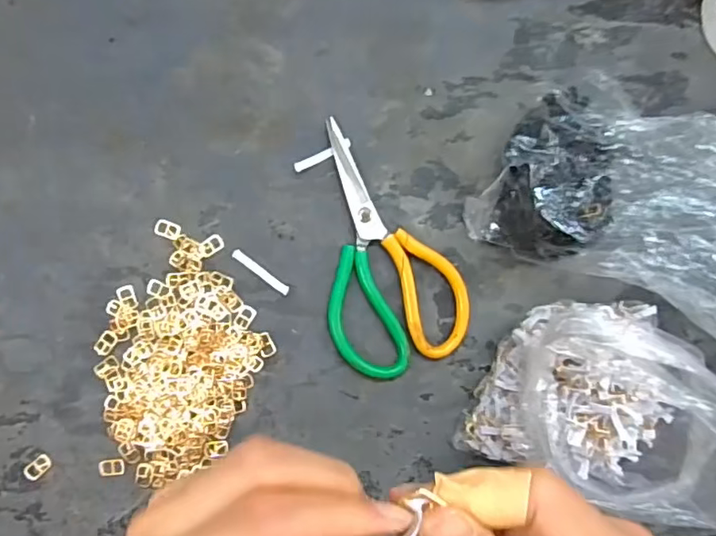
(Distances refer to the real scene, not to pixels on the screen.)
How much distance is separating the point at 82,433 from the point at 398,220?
0.942 feet

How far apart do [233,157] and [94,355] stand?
0.180 meters

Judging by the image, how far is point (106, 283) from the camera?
40.5 centimetres

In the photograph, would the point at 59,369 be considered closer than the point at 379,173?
Yes

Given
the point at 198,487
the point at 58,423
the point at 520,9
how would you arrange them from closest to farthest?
the point at 198,487 < the point at 58,423 < the point at 520,9

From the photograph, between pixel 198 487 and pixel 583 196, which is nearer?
pixel 198 487

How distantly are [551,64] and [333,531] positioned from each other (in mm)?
431

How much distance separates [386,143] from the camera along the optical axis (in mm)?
454

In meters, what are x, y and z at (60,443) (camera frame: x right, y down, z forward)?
(-0.219, 0.130, 0.392)

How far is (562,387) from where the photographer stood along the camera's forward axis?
0.409 meters

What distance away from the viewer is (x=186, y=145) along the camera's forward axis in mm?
420

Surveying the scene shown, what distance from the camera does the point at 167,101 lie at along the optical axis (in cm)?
41.9

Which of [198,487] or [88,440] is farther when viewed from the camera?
[88,440]

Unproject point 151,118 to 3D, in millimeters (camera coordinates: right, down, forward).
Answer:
(-155, -111, 417)

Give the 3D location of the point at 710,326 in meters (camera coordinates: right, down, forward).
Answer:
(0.236, 0.041, 0.408)

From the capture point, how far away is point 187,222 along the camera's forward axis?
16.44 inches

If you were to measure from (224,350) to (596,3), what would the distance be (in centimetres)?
41.5

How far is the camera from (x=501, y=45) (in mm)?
476

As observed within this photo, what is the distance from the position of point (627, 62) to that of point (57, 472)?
21.48 inches

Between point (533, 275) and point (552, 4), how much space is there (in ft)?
0.715

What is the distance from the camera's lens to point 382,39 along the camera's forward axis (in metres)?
0.455

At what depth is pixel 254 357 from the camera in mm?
421

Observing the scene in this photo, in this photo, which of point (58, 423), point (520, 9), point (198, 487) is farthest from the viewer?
point (520, 9)
